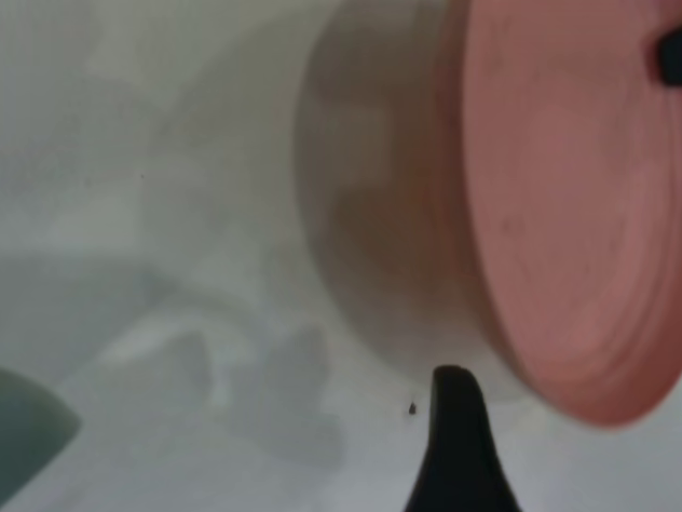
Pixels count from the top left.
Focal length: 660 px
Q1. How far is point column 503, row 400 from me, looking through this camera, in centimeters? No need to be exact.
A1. roughly 29cm

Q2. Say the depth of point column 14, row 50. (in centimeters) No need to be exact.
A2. roughly 22cm

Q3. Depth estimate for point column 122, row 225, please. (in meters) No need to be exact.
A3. roughly 0.23m

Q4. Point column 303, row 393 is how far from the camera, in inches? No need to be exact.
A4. roughly 10in

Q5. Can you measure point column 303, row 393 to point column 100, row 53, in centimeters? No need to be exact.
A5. roughly 14cm

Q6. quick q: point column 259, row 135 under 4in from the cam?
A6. nope

